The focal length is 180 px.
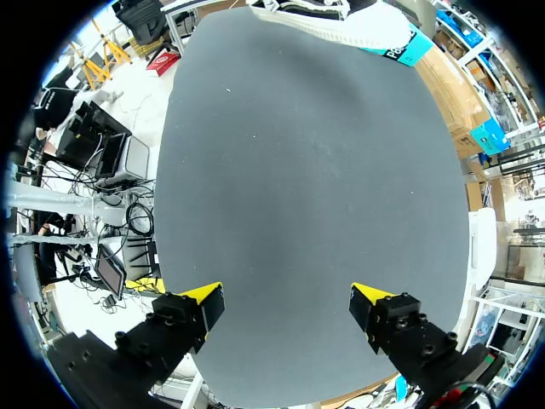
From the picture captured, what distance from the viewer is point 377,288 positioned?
0.809 ft

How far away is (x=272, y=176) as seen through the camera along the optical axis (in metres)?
0.241

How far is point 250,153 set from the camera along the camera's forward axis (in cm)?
24.0

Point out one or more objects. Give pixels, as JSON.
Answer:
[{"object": "shoe", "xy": [324, 17]}]

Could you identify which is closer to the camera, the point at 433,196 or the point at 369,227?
the point at 369,227

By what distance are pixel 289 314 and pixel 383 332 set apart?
193 millimetres

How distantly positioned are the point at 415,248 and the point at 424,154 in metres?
0.200

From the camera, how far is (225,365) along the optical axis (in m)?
0.215

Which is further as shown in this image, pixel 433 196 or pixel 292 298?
pixel 433 196

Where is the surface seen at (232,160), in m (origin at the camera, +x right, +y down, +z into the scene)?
(-0.072, -0.080, 0.237)

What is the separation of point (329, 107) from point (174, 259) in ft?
1.137

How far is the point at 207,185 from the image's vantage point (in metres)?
0.232

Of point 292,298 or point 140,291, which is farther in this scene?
point 140,291

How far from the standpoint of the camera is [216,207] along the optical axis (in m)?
0.231

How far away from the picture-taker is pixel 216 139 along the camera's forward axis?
236 millimetres

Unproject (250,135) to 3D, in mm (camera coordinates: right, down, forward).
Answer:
(-49, -120, 241)

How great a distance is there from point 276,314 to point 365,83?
0.465 meters

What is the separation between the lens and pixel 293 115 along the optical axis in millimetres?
250
